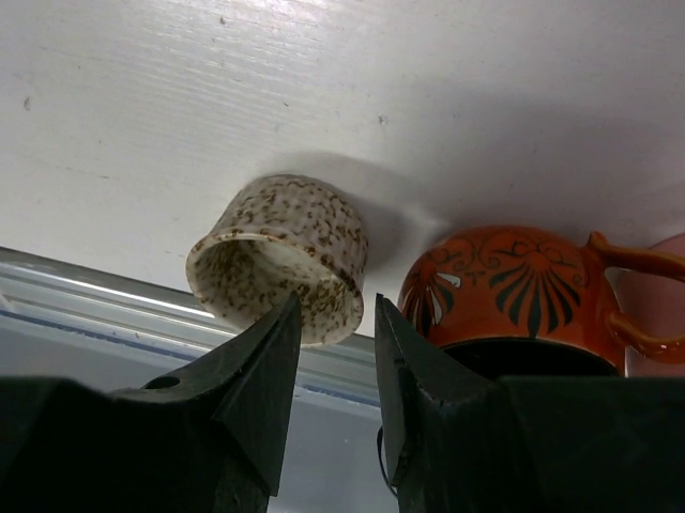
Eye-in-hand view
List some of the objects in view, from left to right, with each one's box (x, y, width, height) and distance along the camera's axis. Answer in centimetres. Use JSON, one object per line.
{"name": "speckled ceramic cup", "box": [186, 175, 182, 171], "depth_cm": 14.3}
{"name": "orange ceramic mug", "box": [399, 227, 286, 150], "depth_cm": 13.1}
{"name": "pink cup", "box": [615, 234, 70, 142], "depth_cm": 13.2}

